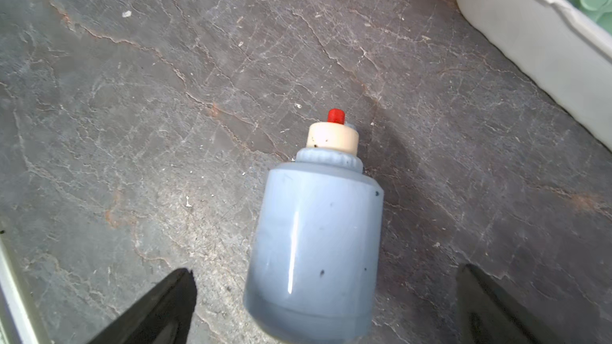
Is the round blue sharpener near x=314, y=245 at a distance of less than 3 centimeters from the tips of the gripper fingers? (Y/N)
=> Y
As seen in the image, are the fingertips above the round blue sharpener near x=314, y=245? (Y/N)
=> N
